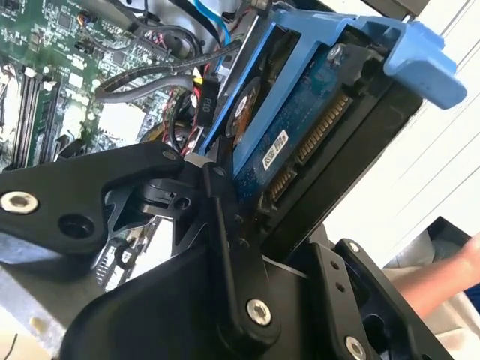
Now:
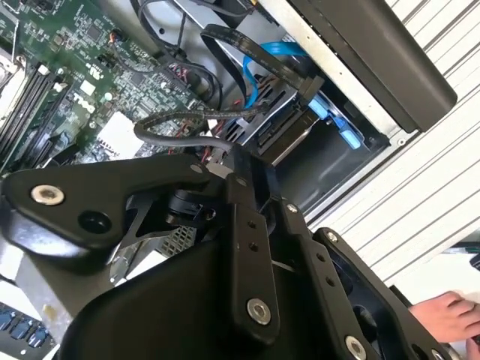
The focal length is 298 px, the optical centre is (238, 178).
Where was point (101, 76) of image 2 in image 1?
[84, 64]
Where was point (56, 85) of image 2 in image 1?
[45, 84]
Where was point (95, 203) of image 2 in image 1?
on the gripper
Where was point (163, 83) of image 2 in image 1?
[145, 55]
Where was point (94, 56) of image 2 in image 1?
[72, 46]
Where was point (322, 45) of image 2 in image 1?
out of view
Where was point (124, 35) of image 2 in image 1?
[92, 15]
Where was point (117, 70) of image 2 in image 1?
[97, 54]
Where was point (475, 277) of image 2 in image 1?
out of view
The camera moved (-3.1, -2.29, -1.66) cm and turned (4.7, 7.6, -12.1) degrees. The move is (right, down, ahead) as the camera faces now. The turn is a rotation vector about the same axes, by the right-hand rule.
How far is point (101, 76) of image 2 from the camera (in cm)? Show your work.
Same point in image 1: (84, 64)
Lens distortion: small
Corrected for the turn = (84, 64) rotated by (-4.7, -7.6, 12.1) degrees = (63, 49)
Disparity in x = 63 − 101 = -38 px
Pixels from centre = 63 − 238 = -175 px
Depth = (focal length × move right − pixels from centre × move ahead) / disparity = (298 × (-3.1) − (-175) × (-1.66)) / (-38) = (-923.8 − 290.5) / (-38) = -1214.3 / (-38) = 32.0 cm
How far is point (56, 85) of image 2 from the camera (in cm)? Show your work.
Same point in image 1: (45, 84)
Lens distortion: small
Corrected for the turn = (45, 84) rotated by (-4.7, -7.6, 12.1) degrees = (15, 58)
Disparity in x = 15 − 56 = -41 px
Pixels from centre = 15 − 238 = -223 px
Depth = (focal length × move right − pixels from centre × move ahead) / disparity = (298 × (-3.1) − (-223) × (-1.66)) / (-41) = (-923.8 − 370.18) / (-41) = -1293.98 / (-41) = 31.6 cm
